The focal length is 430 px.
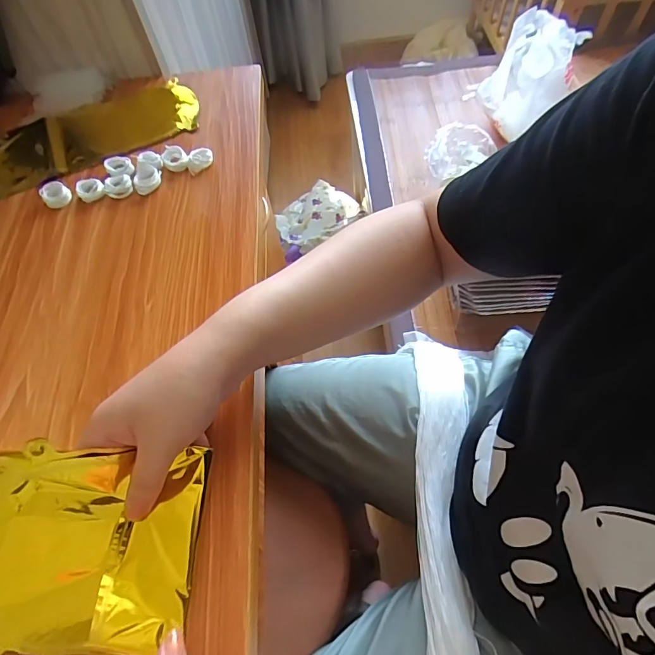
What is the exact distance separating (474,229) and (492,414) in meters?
0.22

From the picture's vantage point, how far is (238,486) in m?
0.30

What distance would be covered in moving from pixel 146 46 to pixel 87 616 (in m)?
0.63

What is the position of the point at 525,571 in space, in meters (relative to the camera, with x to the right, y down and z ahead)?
(0.161, 0.198, 0.346)

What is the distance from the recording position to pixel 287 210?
146.5cm

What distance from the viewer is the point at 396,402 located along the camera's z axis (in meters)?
0.53

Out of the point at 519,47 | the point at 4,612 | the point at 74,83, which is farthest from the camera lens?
the point at 519,47

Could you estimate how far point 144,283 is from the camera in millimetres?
411

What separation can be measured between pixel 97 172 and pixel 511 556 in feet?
1.90

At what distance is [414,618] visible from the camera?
448mm

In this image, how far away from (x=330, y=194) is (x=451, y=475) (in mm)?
1137

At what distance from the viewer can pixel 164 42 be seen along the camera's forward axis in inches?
25.02

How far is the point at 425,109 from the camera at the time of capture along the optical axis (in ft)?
3.38

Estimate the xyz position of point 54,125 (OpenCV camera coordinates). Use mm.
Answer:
(-347, -257, 543)

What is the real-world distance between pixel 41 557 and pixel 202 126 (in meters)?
0.47

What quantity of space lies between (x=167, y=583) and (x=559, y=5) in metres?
1.46

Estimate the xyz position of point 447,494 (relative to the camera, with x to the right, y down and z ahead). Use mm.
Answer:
(133, 184, 471)

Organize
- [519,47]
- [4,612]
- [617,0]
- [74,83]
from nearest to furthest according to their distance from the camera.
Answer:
[4,612], [74,83], [519,47], [617,0]

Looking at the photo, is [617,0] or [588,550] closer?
[588,550]

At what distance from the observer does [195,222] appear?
438 millimetres

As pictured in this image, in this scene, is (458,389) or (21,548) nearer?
(21,548)

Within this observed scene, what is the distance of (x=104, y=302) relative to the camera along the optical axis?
400 mm

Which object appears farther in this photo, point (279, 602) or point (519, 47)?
point (519, 47)
